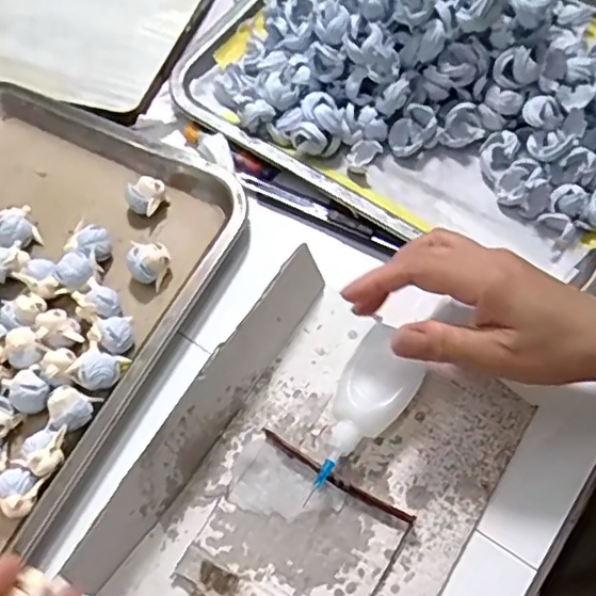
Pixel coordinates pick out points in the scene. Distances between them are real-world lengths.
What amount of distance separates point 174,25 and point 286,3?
0.096m

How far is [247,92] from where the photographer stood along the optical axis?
45.9cm

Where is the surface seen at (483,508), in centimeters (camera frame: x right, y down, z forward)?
(10.6, 12.0, 33.9)

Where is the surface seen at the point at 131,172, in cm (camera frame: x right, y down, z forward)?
(-11.9, -8.9, 45.9)

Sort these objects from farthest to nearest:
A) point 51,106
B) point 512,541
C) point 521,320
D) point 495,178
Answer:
1. point 51,106
2. point 495,178
3. point 512,541
4. point 521,320

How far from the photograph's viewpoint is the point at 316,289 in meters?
0.406

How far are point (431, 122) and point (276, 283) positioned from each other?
16.7 centimetres

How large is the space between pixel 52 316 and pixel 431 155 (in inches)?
10.91

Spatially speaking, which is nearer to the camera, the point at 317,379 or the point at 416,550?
the point at 416,550

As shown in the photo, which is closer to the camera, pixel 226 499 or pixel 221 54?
pixel 226 499

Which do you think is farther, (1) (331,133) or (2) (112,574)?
(1) (331,133)

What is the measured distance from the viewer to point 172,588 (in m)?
0.328

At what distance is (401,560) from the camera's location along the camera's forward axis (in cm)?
33.0

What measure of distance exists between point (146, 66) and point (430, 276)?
312mm

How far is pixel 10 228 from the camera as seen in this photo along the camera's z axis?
423mm

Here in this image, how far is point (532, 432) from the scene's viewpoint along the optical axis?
359mm

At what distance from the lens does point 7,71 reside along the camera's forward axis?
20.15 inches

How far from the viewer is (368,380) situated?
34.9 centimetres

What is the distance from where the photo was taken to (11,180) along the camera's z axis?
0.465 meters

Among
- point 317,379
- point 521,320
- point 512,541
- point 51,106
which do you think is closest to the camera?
point 521,320

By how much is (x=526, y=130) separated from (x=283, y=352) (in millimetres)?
221

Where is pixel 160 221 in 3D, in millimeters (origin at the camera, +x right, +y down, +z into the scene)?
(-96, -52, 443)

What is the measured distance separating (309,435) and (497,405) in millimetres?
115
